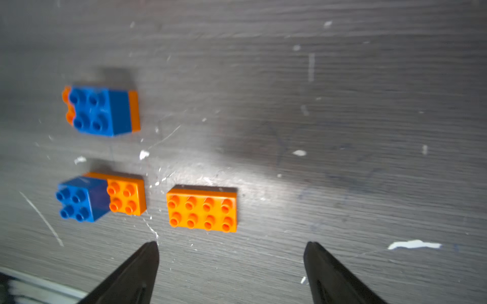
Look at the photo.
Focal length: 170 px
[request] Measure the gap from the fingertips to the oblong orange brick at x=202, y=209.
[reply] Roughly 58 mm.
